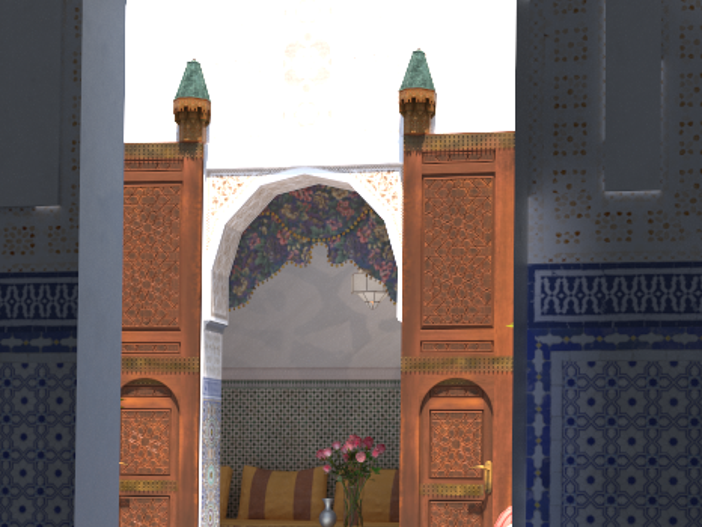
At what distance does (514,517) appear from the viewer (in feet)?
5.94

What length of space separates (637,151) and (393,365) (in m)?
7.23

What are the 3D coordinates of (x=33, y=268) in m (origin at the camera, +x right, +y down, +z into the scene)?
(-0.51, 0.01, 2.19)

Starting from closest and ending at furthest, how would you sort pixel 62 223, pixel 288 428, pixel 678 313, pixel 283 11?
pixel 678 313
pixel 62 223
pixel 283 11
pixel 288 428

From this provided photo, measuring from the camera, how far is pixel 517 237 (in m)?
1.87

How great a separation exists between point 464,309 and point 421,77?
1196mm

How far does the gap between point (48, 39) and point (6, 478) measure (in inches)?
27.8

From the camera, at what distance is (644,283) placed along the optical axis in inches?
75.9

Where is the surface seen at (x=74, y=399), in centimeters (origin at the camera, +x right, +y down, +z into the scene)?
(-44, 22, 214)

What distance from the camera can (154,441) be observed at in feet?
22.9

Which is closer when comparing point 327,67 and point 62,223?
point 62,223

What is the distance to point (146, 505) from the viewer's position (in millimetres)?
6922

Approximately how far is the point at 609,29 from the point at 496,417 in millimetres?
4672

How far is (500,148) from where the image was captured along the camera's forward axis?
670 cm

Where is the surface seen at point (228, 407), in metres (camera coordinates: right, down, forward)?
(-0.87, 1.02, 9.40)

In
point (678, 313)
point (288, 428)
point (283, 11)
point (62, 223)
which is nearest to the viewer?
point (678, 313)

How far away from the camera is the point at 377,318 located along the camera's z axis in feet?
30.2

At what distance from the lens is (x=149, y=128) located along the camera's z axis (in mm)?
7292

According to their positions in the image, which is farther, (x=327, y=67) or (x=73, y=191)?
(x=327, y=67)

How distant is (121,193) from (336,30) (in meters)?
5.05

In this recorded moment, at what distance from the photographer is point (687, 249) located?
1917 mm

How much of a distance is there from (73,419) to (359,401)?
278 inches

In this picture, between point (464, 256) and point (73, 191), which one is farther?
point (464, 256)
